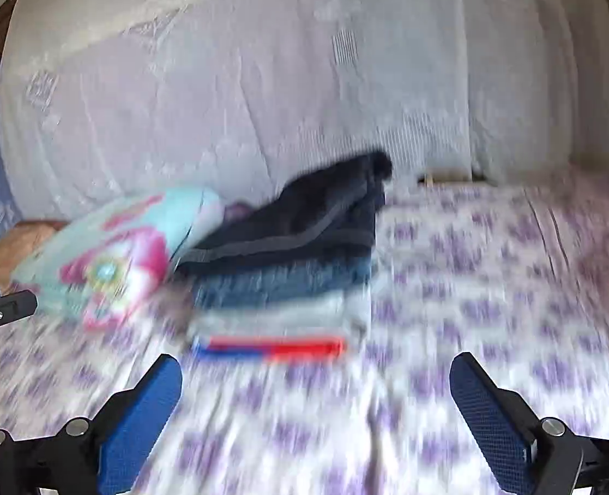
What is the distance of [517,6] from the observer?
17.35 inches

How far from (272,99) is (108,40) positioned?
497 mm

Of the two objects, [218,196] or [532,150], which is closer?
[532,150]

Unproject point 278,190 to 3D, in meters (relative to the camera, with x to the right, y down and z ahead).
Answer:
(-0.059, -0.130, 0.765)

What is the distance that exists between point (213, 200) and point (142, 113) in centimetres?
29.7

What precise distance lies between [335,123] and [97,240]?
55.4 centimetres

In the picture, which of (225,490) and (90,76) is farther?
(90,76)

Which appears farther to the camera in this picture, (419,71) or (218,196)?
(218,196)

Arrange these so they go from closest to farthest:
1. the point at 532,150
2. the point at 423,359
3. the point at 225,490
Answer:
1. the point at 225,490
2. the point at 423,359
3. the point at 532,150

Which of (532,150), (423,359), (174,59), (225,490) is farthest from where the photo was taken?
(174,59)

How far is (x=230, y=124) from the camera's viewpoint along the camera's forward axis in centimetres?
70.9

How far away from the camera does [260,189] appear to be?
0.772m

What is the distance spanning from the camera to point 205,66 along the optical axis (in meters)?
0.654

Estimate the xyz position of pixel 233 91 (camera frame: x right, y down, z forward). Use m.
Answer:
(-0.157, -0.342, 0.673)

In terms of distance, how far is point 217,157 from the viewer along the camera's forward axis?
75.2 cm

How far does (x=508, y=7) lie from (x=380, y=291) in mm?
630

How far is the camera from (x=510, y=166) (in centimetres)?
57.4

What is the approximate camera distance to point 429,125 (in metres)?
0.586

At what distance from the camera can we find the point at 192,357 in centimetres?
46.2

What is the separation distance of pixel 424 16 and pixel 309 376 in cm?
65.6

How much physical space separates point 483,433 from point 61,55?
113.1 cm

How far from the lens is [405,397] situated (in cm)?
36.2

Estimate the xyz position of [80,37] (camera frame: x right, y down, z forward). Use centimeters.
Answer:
(-61.9, -58.3, 63.5)
